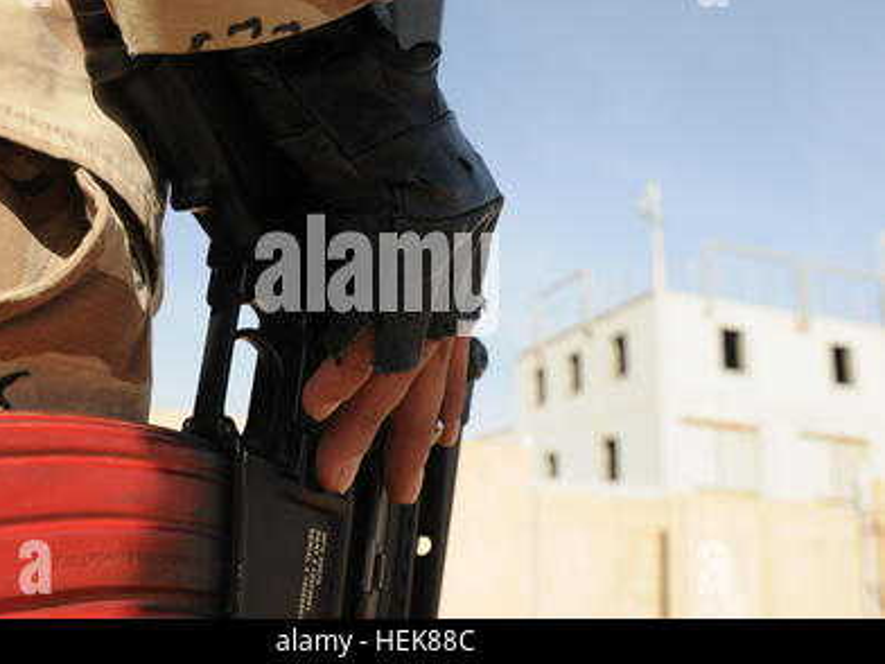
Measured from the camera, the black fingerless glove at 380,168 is 63 cm away.
